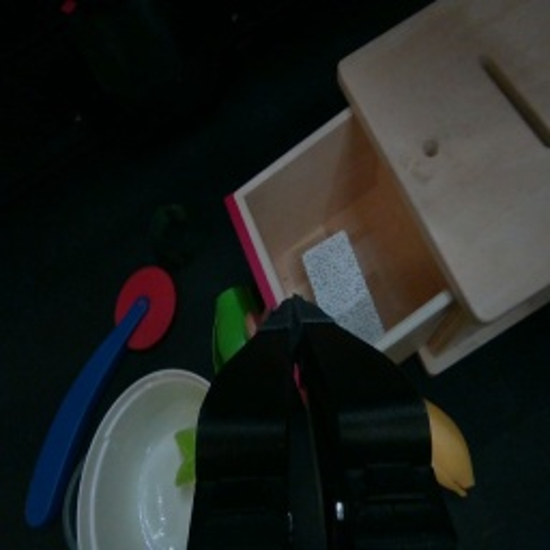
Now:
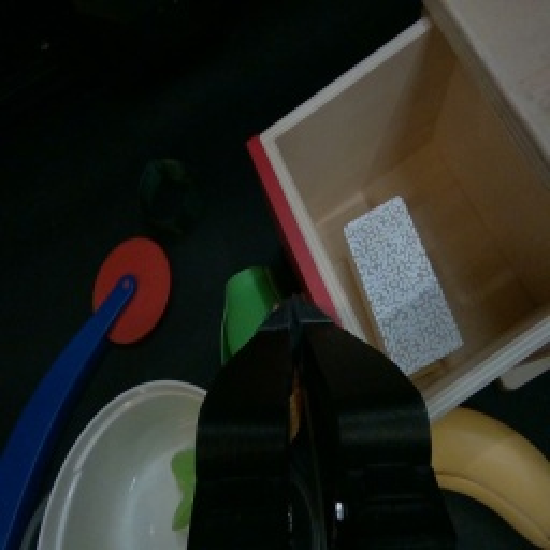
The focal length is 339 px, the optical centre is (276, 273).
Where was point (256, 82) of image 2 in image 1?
[244, 139]
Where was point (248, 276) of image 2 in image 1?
[232, 293]
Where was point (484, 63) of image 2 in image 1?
[379, 144]
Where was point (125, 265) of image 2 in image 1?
[140, 288]
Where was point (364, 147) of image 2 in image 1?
[317, 194]
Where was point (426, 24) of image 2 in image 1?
[349, 112]
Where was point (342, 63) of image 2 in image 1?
[313, 121]
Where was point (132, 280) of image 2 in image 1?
[145, 300]
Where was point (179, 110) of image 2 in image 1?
[183, 163]
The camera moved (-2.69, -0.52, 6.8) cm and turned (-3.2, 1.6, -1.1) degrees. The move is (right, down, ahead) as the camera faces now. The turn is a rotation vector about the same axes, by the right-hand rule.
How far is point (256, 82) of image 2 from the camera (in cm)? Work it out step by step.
Match in image 1: (244, 139)
Lens distortion: small, but non-square pixels can throw off triangulation
Estimated depth ≈ 31.5 cm
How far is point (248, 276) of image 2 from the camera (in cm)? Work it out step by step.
Match in image 1: (232, 293)
Lens distortion: small
Without the rotation = (232, 293) rotated by (3.2, -1.6, 1.1) degrees = (222, 273)
Parallax in x = 222 - 248 = -26 px
Pixels from centre = 222 - 276 = -54 px
Depth = (focal length × move right - pixels from centre × move ahead) / parallax = (339 × (-2.69) - (-54) × 6.8) / (-26) = (-911.91 - (-367.2)) / (-26) = -544.71 / (-26) = 21.0 cm
